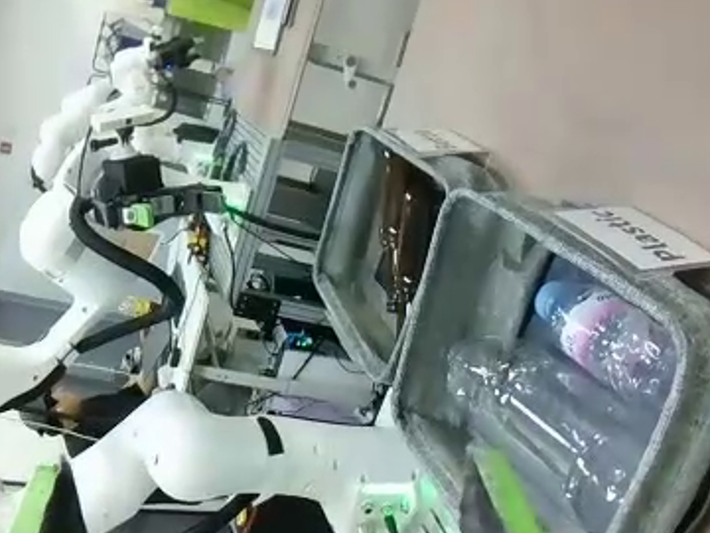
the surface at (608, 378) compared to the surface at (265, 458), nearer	surface at (608, 378)
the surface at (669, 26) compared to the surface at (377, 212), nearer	surface at (669, 26)
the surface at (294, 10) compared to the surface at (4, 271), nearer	surface at (294, 10)
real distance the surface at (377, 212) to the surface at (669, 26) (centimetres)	49.1
